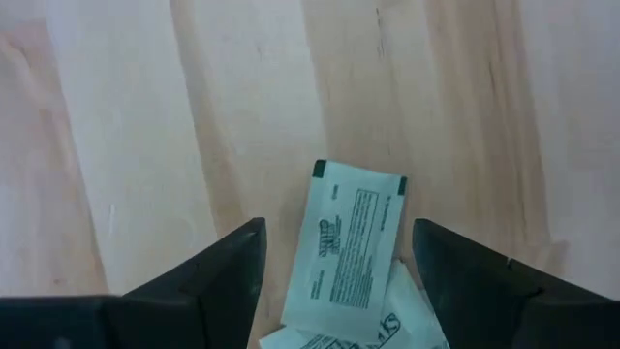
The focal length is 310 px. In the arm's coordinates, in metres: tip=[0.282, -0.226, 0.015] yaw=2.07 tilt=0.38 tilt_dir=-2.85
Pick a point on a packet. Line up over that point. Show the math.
Packet: pixel (351, 246)
Where the gripper would land: (339, 230)
Offset right in the image ≈ 0.004 m
Offset up in the image ≈ -0.007 m
Image right, in the arm's axes = (cos(yaw), sin(yaw)) = (cos(2.07), sin(2.07)) = (-0.479, 0.878)
Image up, in the arm's axes = (-sin(yaw), cos(yaw)) = (-0.878, -0.479)
Move = offset right × image right + offset up × image up = 0.004 × (-0.479, 0.878) + (-0.007) × (-0.878, -0.479) = (0.004, 0.007) m
Target = tip + move = (0.282, -0.226) + (0.004, 0.007) = (0.286, -0.219) m
Length of the move = √(0.004² + 0.007²) = 0.008 m
Lined up already (within 0.02 m)? 0.008 < 0.02, so yes
